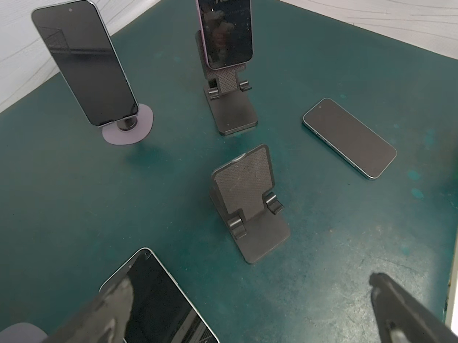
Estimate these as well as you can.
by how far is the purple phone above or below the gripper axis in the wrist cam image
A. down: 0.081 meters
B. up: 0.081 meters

B.

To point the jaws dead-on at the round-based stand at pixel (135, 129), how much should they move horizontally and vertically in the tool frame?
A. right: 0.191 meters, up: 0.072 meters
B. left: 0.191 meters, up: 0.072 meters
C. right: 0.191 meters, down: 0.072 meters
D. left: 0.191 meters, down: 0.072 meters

D.

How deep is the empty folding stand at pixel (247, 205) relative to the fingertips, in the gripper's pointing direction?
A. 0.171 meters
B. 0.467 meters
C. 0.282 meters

A.

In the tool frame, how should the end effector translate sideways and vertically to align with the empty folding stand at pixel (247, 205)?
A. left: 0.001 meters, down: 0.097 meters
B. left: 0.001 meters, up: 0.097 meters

A.

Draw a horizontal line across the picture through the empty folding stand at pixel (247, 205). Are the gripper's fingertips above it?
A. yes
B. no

B.

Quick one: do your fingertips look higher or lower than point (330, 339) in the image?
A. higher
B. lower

A.

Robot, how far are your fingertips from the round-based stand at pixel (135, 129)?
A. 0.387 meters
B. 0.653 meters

A.

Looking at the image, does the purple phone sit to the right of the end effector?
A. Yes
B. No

B.

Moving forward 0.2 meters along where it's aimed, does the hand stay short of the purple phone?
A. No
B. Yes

B.

